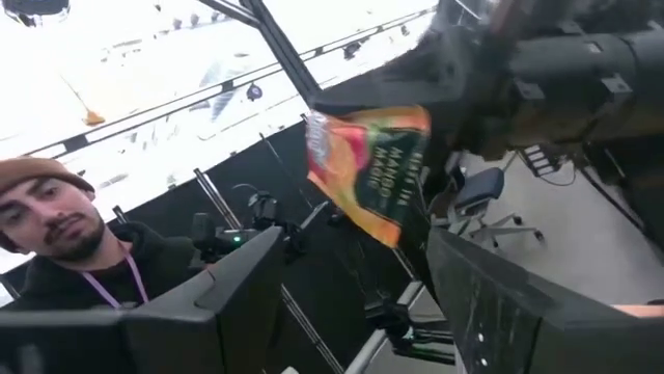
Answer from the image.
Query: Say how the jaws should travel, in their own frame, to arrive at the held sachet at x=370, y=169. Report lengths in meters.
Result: I'd say 0.009m right, 0.007m up and 0.053m forward.
